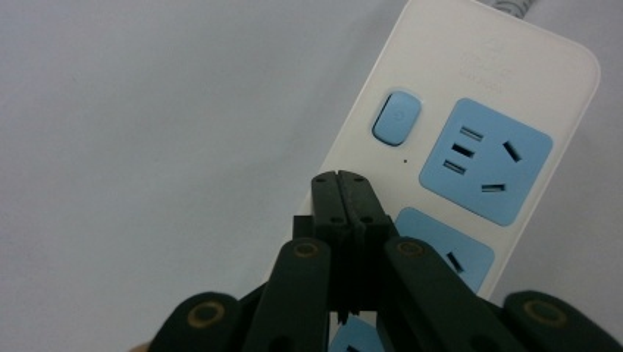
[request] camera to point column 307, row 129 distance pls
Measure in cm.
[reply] 14.4 centimeters
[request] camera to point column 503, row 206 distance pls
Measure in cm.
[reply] 10.5 centimeters
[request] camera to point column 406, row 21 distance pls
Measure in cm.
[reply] 11.3 centimeters
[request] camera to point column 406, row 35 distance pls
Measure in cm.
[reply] 11.2 centimeters
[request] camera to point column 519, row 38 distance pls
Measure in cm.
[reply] 10.8 centimeters
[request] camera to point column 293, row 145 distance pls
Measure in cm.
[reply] 14.5 centimeters
